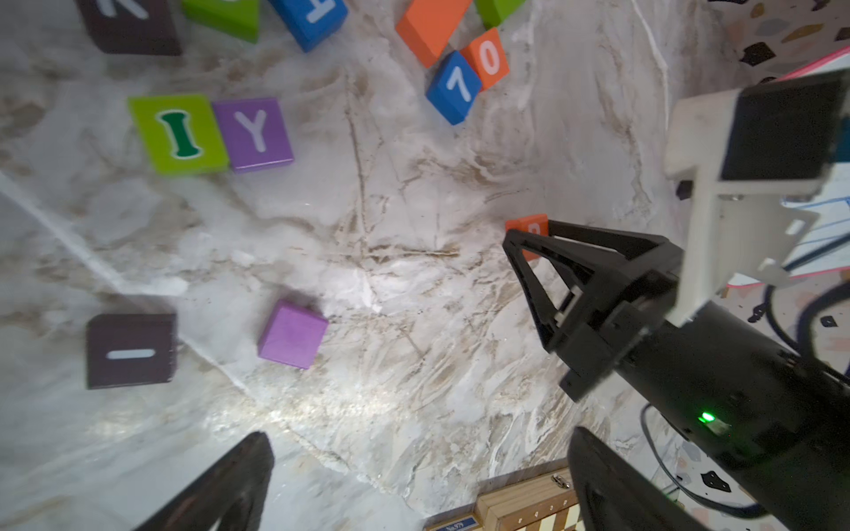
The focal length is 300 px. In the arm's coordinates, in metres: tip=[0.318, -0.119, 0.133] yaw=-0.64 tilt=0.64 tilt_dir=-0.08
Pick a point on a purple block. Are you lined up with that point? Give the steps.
Purple block: pixel (252, 126)
Going straight down, the gripper lands at: (323, 334)
Error right in the picture: about -0.033 m
Error up in the picture: about 0.111 m
Picture right, in the arm's axes = (cos(yaw), sin(yaw)) = (cos(-0.64), sin(-0.64)) = (0.802, -0.597)
Picture up, in the arm's axes = (-sin(yaw), cos(yaw)) = (0.597, 0.802)
Move = error right * picture right + error up * picture up = -0.033 * (0.802, -0.597) + 0.111 * (0.597, 0.802) = (0.040, 0.109) m
Target = tip + move = (0.318, -0.119) + (0.040, 0.109) = (0.358, -0.010) m
Distance to move = sqrt(0.040^2 + 0.109^2) = 0.116 m
Lined up (within 0.02 m)? 0.116 >= 0.02, so no
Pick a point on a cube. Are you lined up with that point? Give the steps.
Cube: pixel (456, 85)
Going straight down, the gripper lands at: (323, 334)
Error right in the picture: about 0.089 m
Error up in the picture: about 0.152 m
Picture right, in the arm's axes = (cos(yaw), sin(yaw)) = (cos(-0.64), sin(-0.64)) = (0.802, -0.597)
Picture up, in the arm's axes = (-sin(yaw), cos(yaw)) = (0.597, 0.802)
Move = error right * picture right + error up * picture up = 0.089 * (0.802, -0.597) + 0.152 * (0.597, 0.802) = (0.162, 0.069) m
Target = tip + move = (0.318, -0.119) + (0.162, 0.069) = (0.480, -0.050) m
Distance to move = sqrt(0.162^2 + 0.069^2) = 0.176 m
Lined up (within 0.02 m)? 0.176 >= 0.02, so no
